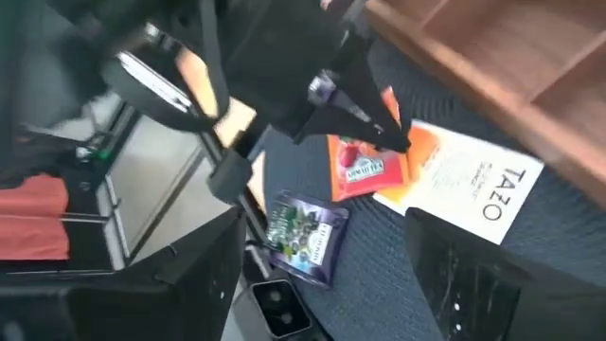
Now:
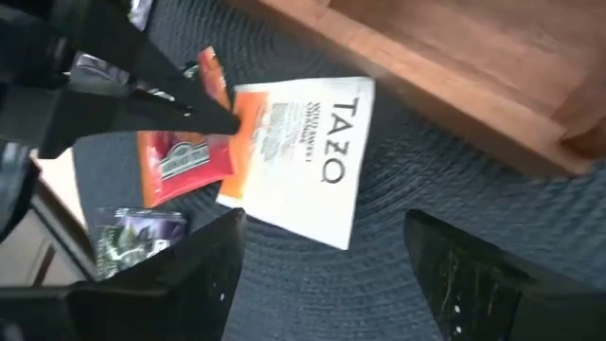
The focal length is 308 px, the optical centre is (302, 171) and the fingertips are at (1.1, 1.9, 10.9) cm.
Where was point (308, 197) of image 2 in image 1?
[466, 221]
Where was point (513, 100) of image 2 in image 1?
out of view
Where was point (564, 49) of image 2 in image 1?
out of view
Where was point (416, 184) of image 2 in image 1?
[556, 238]
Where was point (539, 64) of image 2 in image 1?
out of view
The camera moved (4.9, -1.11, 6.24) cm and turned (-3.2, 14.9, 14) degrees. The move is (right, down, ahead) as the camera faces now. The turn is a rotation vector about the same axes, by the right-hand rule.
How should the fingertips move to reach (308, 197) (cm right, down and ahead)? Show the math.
Match in image 1: (466, 221)
Lens distortion: small
With the camera's turn undone = (466, 221) rotated by (3.2, -14.9, -14) degrees = (378, 172)
Disparity in x = 378 - 308 = 70 px
Pixels from centre = 378 - 302 = 76 px
Depth = (focal length · move right - pixels from centre · move ahead) / disparity = (308 · 4.9 - 76 · 6.24) / 70 = (1509.2 - 474.24) / 70 = 1034.96 / 70 = 14.8 cm
Right of the camera = (x - centre x) · depth / focal length = (308 - 302) · 14.8 / 308 = 0.3 cm
Down from the camera = (y - centre y) · depth / focal length = (197 - 171) · 14.8 / 308 = 1.2 cm
From the fingertips = (right, down, depth) - fingertips = (0.3, 1.2, 14.8) - (1.1, 1.9, 10.9) = (-0.8, -0.7, 3.9) cm
Between the fingers? no
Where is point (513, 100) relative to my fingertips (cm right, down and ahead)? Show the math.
Match in image 1: out of view, so can't triangulate
Depth by eye ≈ 10.8 cm
Right of the camera = (x - centre x) · depth / focal length = (513 - 302) · 10.8 / 308 = 7.4 cm
Down from the camera = (y - centre y) · depth / focal length = (100 - 171) · 10.8 / 308 = -2.5 cm
From the fingertips = (right, down, depth) - fingertips = (7.4, -2.5, 10.8) - (1.1, 1.9, 10.9) = (6.3, -4.4, -0.1) cm
Between the fingers? no
